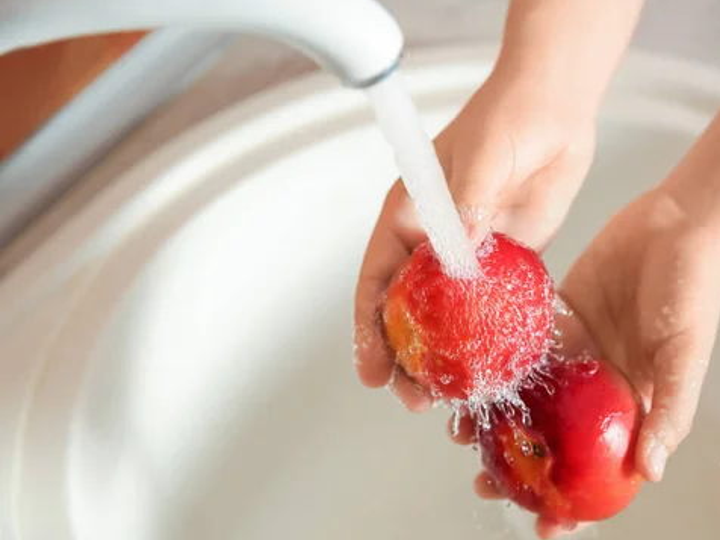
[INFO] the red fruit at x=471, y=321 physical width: 66 millimeters.
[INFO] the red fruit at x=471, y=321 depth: 493 millimeters.
